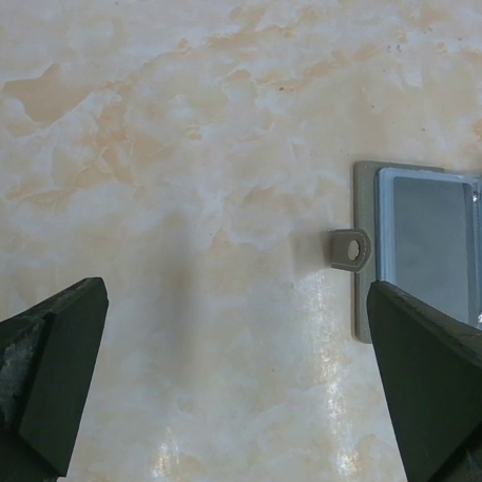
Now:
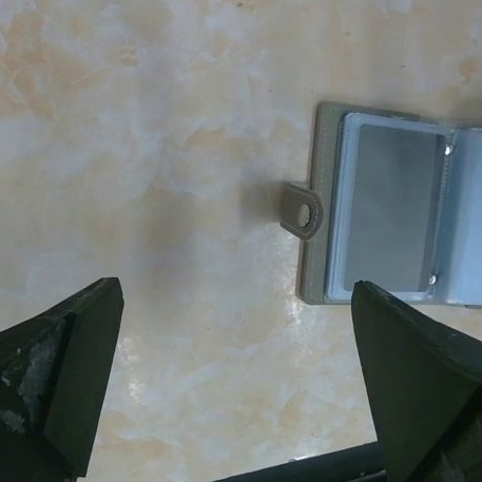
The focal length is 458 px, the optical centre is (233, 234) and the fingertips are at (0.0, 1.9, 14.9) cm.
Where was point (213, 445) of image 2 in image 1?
out of view
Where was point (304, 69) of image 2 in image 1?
[338, 135]
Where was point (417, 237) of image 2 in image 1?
[459, 276]
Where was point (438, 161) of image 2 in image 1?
[467, 207]
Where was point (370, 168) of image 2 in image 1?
[407, 214]
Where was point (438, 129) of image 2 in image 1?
[463, 178]
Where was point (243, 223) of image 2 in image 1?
[297, 268]
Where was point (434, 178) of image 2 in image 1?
[466, 222]
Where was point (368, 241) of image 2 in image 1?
[414, 280]
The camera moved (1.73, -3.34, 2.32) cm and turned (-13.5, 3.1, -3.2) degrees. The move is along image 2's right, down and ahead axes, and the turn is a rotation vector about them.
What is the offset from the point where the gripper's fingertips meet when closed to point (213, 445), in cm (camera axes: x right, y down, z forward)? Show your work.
In image 1: out of view, so can't triangulate
Depth ≈ 23.9 cm
Right of the camera = (x - centre x) * depth / focal length = (213 - 233) * 23.9 / 458 = -1.0 cm
Down from the camera = (y - centre y) * depth / focal length = (445 - 234) * 23.9 / 458 = 11.0 cm
Offset = (right, down, depth) - fingertips = (-1.0, 11.0, 23.9) - (0.0, 1.9, 14.9) = (-1.0, 9.1, 9.0) cm
Would the fingertips close on that exact spot? no
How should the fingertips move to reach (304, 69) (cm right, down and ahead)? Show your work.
In image 1: (338, 135)
Lens distortion: small
With the camera's turn undone = (338, 135) rotated by (13.5, -3.1, 3.2) degrees = (328, 22)
Shift in y = 22 - 69 = -47 px
Pixels from centre = 22 - 234 = -212 px
Depth = (focal length * move down - pixels from centre * move ahead) / shift = (458 * (-3.34) - (-212) * 2.32) / (-47) = (-1529.72 - (-491.84)) / (-47) = -1037.88 / (-47) = 22.1 cm
Right of the camera = (x - centre x) * depth / focal length = (304 - 233) * 22.1 / 458 = 3.4 cm
Down from the camera = (y - centre y) * depth / focal length = (69 - 234) * 22.1 / 458 = -8.0 cm
Offset = (right, down, depth) - fingertips = (3.4, -8.0, 22.1) - (0.0, 1.9, 14.9) = (3.4, -9.9, 7.2) cm
Would the fingertips close on that exact spot? no
